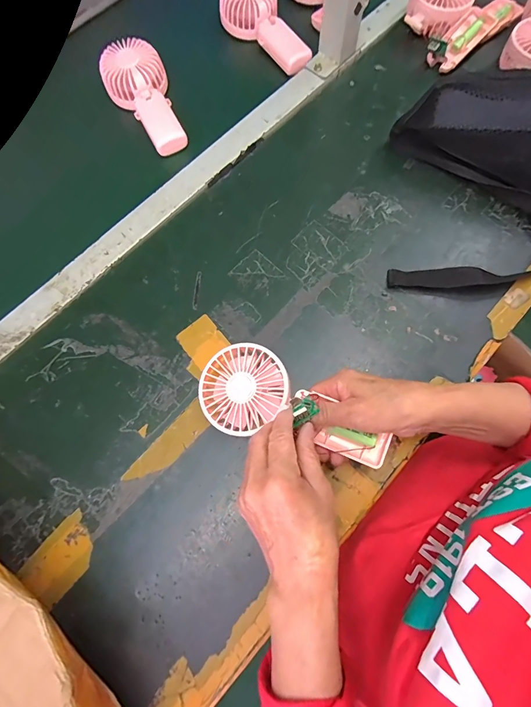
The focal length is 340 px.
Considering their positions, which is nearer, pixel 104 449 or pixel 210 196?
pixel 104 449

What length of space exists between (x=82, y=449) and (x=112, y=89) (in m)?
0.483

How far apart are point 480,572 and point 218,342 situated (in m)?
0.296

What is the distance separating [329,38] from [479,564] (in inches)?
24.67

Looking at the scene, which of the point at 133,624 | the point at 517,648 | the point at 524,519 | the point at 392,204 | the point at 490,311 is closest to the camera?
the point at 517,648

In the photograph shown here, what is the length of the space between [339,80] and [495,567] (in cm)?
60.8

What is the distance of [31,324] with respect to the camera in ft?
1.299

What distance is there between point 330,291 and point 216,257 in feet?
0.481

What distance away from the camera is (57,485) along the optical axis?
34.7cm

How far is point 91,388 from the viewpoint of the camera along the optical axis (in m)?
0.378

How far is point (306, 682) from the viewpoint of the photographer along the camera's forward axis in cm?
22.1

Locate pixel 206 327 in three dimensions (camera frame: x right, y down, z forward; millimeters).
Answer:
(-69, -30, 395)

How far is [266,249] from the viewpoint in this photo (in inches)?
16.58

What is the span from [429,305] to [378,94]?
0.327 meters

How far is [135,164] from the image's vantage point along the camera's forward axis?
49.6 cm

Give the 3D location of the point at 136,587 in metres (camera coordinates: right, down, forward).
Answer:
(-0.121, 0.219, 0.318)

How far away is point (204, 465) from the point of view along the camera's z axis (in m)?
0.348

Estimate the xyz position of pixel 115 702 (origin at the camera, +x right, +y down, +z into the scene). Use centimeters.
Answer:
(-11.9, 27.7, 26.9)

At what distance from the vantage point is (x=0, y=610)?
30.5 centimetres

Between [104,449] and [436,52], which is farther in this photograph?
[436,52]

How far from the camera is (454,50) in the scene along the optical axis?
0.477m

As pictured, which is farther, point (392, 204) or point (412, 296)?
point (392, 204)

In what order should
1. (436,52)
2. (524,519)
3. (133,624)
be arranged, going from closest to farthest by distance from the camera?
(524,519) < (133,624) < (436,52)
